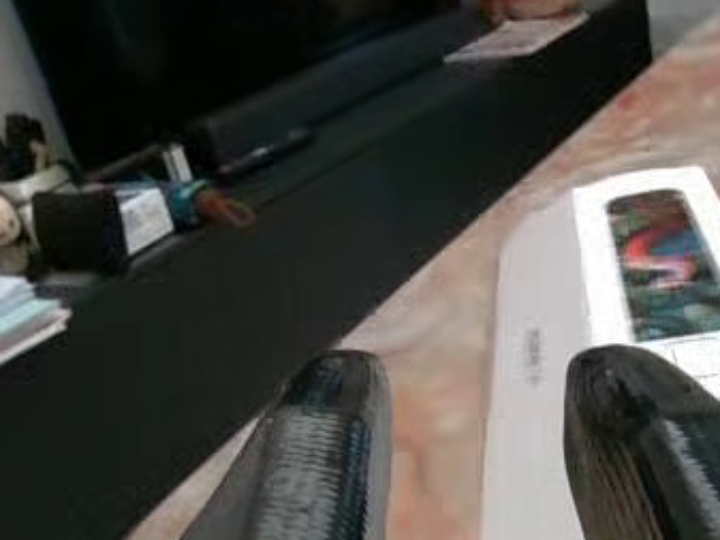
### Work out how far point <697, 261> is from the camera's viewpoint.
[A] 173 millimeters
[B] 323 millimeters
[B]

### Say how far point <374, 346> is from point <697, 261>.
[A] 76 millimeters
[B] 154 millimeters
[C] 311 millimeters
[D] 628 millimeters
[B]

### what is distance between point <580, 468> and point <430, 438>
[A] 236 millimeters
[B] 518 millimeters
[A]

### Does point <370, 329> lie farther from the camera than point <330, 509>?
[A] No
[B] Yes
[B]

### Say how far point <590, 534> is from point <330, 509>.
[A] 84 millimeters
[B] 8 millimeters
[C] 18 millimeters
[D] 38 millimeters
[D]

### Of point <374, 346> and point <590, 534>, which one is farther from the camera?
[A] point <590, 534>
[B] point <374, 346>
[B]

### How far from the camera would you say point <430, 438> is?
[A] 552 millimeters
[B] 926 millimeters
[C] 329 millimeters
[C]

